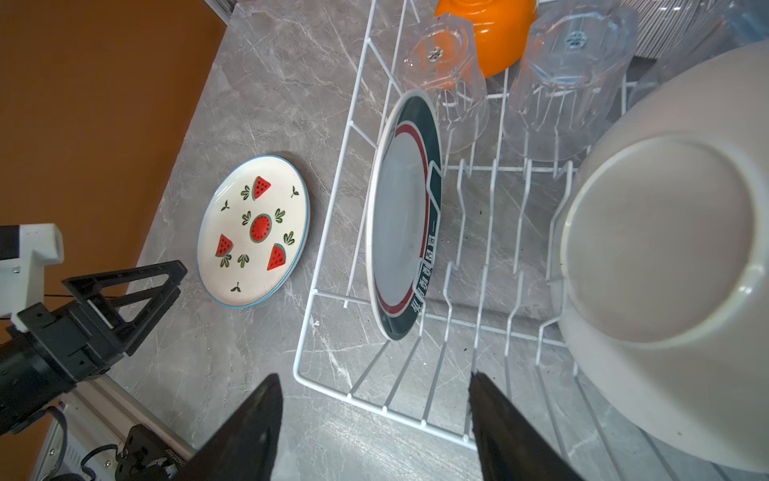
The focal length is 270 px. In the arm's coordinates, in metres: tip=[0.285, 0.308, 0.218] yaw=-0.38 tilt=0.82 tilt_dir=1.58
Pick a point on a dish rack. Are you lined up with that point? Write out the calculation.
Dish rack: at (441, 318)
Where the gripper would land if lowered vertically: (447, 339)
Offset right in the picture: about -0.003 m
Offset up in the picture: about 0.019 m
Picture right, in the arm's axes = (cos(yaw), sin(yaw)) = (cos(-0.38), sin(-0.38)) = (0.929, -0.371)
Picture up, in the arm's axes = (-sin(yaw), cos(yaw)) = (0.371, 0.929)
Move = offset right * picture right + offset up * picture up = -0.003 * (0.929, -0.371) + 0.019 * (0.371, 0.929) = (0.004, 0.019) m
Target = tip + move = (0.285, 0.308) + (0.004, 0.019) = (0.289, 0.327) m
Distance to move = sqrt(0.004^2 + 0.019^2) = 0.019 m
Lined up (within 0.02 m)? 0.019 < 0.02, so yes
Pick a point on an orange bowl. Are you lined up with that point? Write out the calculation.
Orange bowl: at (503, 19)
Where the gripper would land if lowered vertically: (447, 339)
Offset right in the picture: about 0.083 m
Offset up in the picture: about 0.279 m
Picture right, in the arm's axes = (cos(yaw), sin(yaw)) = (cos(-0.38), sin(-0.38)) = (0.929, -0.371)
Picture up, in the arm's axes = (-sin(yaw), cos(yaw)) = (0.371, 0.929)
Move = offset right * picture right + offset up * picture up = 0.083 * (0.929, -0.371) + 0.279 * (0.371, 0.929) = (0.181, 0.228) m
Target = tip + move = (0.285, 0.308) + (0.181, 0.228) = (0.466, 0.536) m
Distance to move = sqrt(0.181^2 + 0.228^2) = 0.291 m
Lined up (within 0.02 m)? 0.291 >= 0.02, so no
